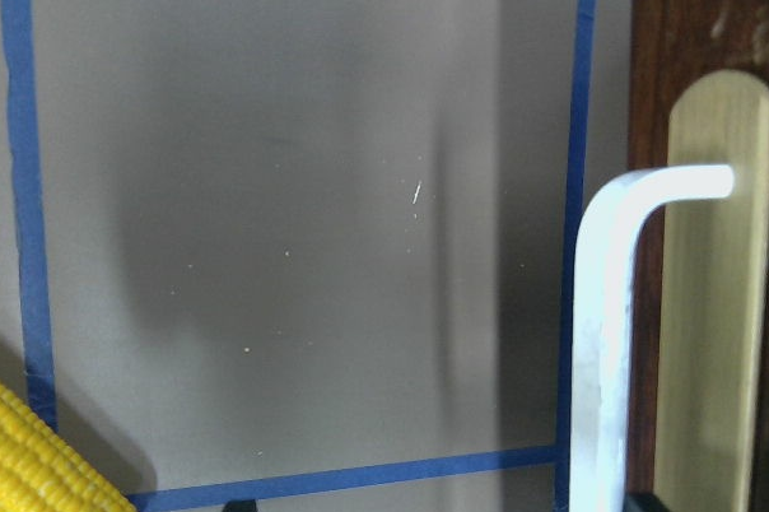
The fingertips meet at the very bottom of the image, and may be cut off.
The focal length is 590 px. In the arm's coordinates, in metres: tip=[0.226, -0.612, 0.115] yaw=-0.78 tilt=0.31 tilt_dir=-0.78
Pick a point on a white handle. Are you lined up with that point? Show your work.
White handle: at (607, 373)
Where the gripper would land: (339, 395)
Gap right in the image ≈ 0.029 m
Gap up in the image ≈ 0.043 m
Image right, in the arm's axes = (cos(yaw), sin(yaw)) = (cos(-0.78), sin(-0.78)) = (0.711, -0.703)
Image up, in the arm's axes = (-sin(yaw), cos(yaw)) = (0.703, 0.711)
Move = gap right * image right + gap up * image up = 0.029 * (0.711, -0.703) + 0.043 * (0.703, 0.711) = (0.051, 0.010) m
Goal = tip + move = (0.226, -0.612) + (0.051, 0.010) = (0.277, -0.602) m
Distance to move = sqrt(0.051^2 + 0.010^2) = 0.052 m
Lined up (within 0.02 m)? 0.052 >= 0.02, so no
